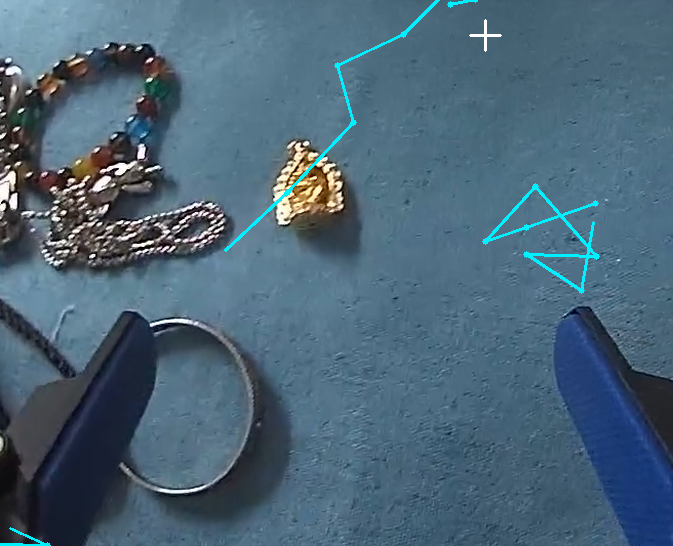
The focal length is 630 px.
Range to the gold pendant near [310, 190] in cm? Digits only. 17.6
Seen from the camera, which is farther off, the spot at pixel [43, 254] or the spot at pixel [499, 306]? spot at pixel [43, 254]
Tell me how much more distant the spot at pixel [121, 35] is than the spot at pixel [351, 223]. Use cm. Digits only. 4.5
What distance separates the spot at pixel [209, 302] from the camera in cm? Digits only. 17.8
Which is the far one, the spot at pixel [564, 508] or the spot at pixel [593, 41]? spot at pixel [593, 41]
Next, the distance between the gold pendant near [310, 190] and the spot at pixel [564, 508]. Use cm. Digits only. 10.9
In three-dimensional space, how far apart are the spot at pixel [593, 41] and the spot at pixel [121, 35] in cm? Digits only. 17.1
